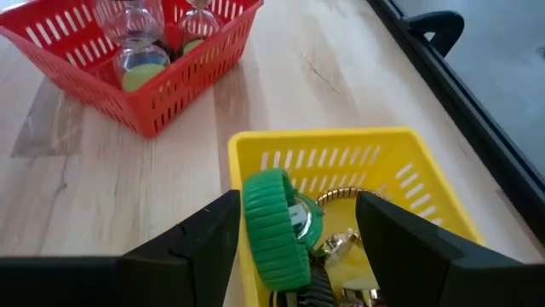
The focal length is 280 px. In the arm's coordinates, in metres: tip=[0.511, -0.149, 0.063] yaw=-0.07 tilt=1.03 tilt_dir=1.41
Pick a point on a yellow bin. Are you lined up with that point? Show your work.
Yellow bin: at (377, 159)
Where the gripper would land if lowered vertically: (292, 216)
Offset right in the image ≈ 0.062 m
Offset up in the image ≈ 0.054 m
Image right, in the arm's axes = (cos(yaw), sin(yaw)) = (cos(-0.07), sin(-0.07)) = (0.998, -0.070)
Image up, in the arm's axes = (-sin(yaw), cos(yaw)) = (0.070, 0.998)
Move = offset right · image right + offset up · image up = 0.062 · (0.998, -0.070) + 0.054 · (0.070, 0.998) = (0.066, 0.050) m
New position = tip + move = (0.511, -0.149) + (0.066, 0.050) = (0.577, -0.099) m
Distance to move = √(0.066² + 0.050²) = 0.083 m
Lined up (within 0.02 m)? 0.083 ≥ 0.02, so no
